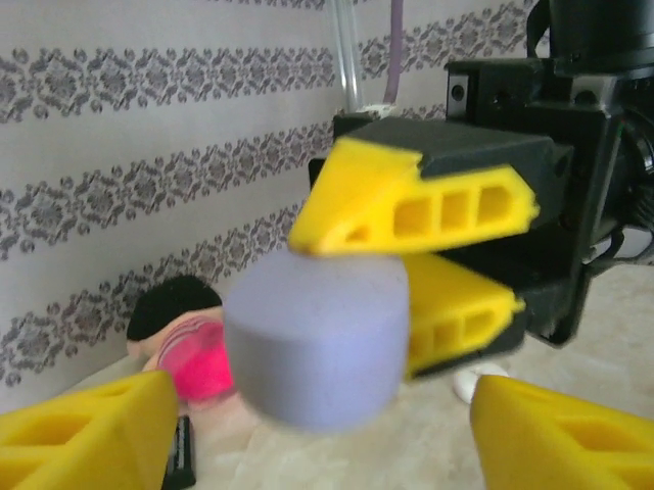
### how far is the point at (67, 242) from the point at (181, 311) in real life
Approximately 0.156 m.

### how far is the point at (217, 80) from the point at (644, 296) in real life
Approximately 0.631 m.

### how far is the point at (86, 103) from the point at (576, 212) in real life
Approximately 0.518 m.

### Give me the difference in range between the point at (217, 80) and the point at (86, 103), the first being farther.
About 0.132 m.

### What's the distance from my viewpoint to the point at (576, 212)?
Its depth is about 0.119 m.

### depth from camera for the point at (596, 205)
The point at (596, 205) sits about 0.118 m away.

